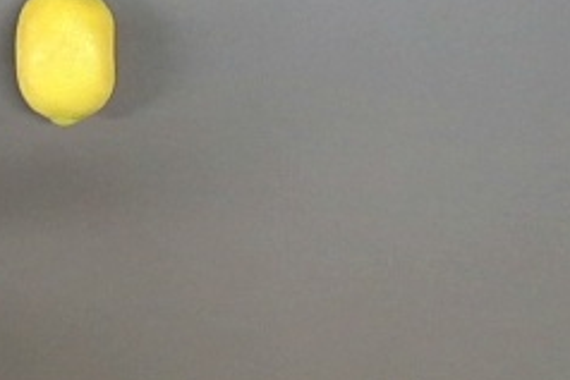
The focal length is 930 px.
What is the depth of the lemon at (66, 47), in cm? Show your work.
Actual span ≈ 5.6 cm
Opposite edges: (17, 47), (113, 47)
Span in pixels = 113 − 17 = 96 px
Distance from the camera = focal length × actual span / span in pixels = 930 × 5.6 / 96 = 54.2 cm
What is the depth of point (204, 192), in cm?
61.1
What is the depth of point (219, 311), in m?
0.627
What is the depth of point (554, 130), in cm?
60.2
